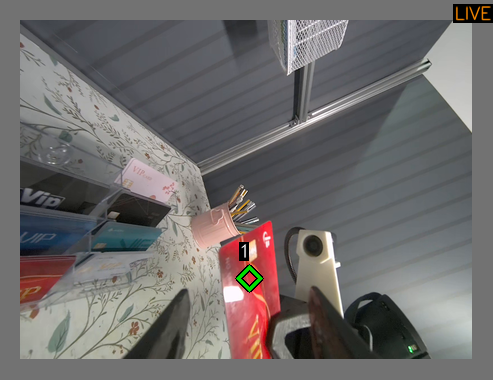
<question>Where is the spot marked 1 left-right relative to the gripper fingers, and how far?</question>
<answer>0.2 centimeters right</answer>
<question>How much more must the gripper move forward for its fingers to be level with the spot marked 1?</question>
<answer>1.6 centimeters</answer>
